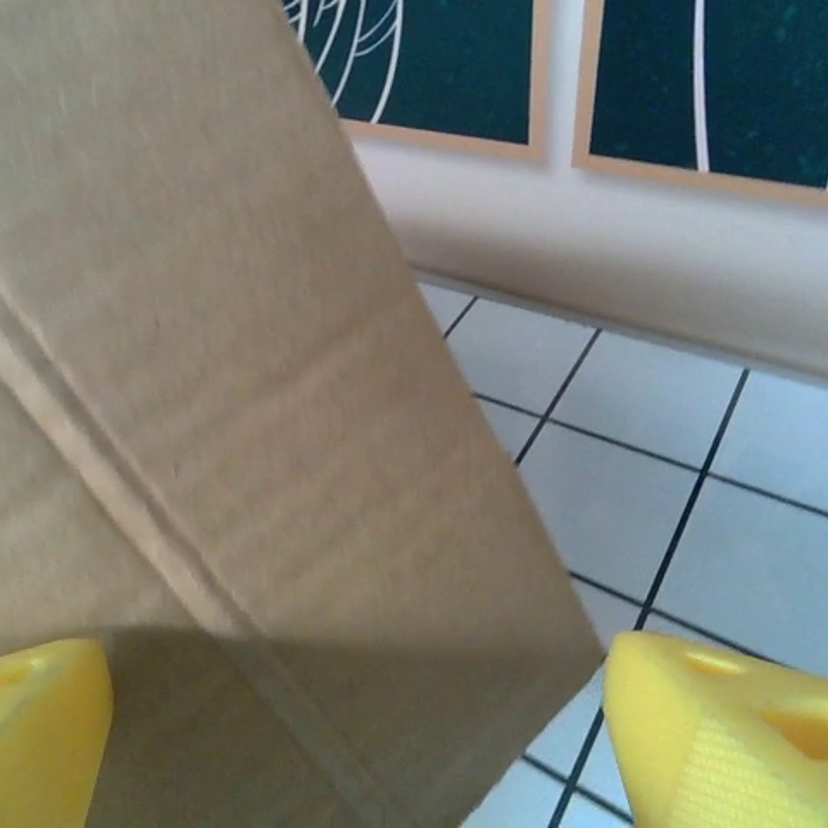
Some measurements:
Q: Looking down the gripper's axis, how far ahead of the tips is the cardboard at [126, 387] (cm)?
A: 1.1
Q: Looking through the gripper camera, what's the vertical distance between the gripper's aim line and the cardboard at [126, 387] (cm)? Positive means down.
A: -3.8
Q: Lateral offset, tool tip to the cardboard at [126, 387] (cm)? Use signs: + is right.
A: -2.9
